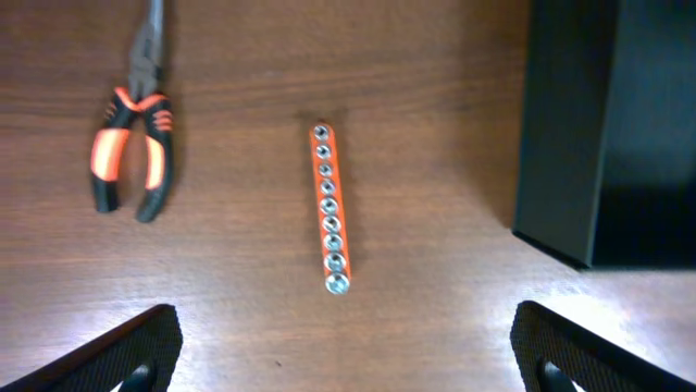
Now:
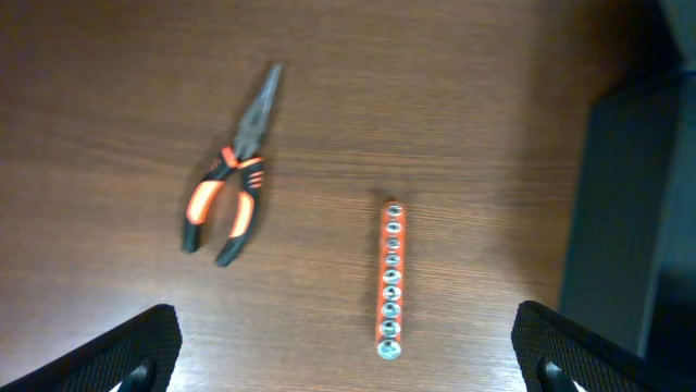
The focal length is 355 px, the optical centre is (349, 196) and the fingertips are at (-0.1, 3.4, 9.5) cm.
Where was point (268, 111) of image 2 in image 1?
[159, 38]
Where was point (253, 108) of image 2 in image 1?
[142, 36]
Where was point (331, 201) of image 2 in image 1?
[254, 135]
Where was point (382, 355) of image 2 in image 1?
[332, 291]
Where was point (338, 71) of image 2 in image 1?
out of view
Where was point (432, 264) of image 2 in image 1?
[374, 187]
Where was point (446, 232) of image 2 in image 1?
[386, 151]
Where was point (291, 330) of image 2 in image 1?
[237, 279]
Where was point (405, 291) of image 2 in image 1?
[348, 220]
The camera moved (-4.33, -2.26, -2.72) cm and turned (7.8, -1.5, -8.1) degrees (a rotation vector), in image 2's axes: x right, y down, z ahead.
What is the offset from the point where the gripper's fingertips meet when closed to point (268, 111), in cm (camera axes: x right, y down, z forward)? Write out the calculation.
In image 1: (159, 38)
Lens distortion: small
Corrected for the turn = (159, 38) rotated by (-7.8, 1.5, 8.1) degrees = (200, 72)
Parallax in x = 200 - 268 = -68 px
Pixels from centre = 200 - 349 = -149 px
Depth = (focal length * move right - pixels from centre * move ahead) / parallax = (355 * (-4.33) - (-149) * (-2.72)) / (-68) = (-1537.15 - 405.28) / (-68) = -1942.43 / (-68) = 28.6 cm
Right of the camera = (x - centre x) * depth / focal length = (268 - 349) * 28.6 / 355 = -6.5 cm
Down from the camera = (y - centre y) * depth / focal length = (111 - 196) * 28.6 / 355 = -6.8 cm
Offset = (right, down, depth) - fingertips = (-6.5, -6.8, 28.6) - (-0.1, 3.4, 9.5) = (-6.4, -10.2, 19.1) cm
Between the fingers? no
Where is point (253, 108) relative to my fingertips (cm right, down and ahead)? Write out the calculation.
In image 1: (142, 36)
Lens distortion: small
Corrected for the turn = (142, 36) rotated by (-7.8, 1.5, 8.1) degrees = (184, 68)
Parallax in x = 184 - 253 = -69 px
Pixels from centre = 184 - 349 = -165 px
Depth = (focal length * move right - pixels from centre * move ahead) / parallax = (355 * (-4.33) - (-165) * (-2.72)) / (-69) = (-1537.15 - 448.8) / (-69) = -1985.95 / (-69) = 28.8 cm
Right of the camera = (x - centre x) * depth / focal length = (253 - 349) * 28.8 / 355 = -7.8 cm
Down from the camera = (y - centre y) * depth / focal length = (108 - 196) * 28.8 / 355 = -7.1 cm
Offset = (right, down, depth) - fingertips = (-7.8, -7.1, 28.8) - (-0.1, 3.4, 9.5) = (-7.7, -10.5, 19.3) cm
Between the fingers? no
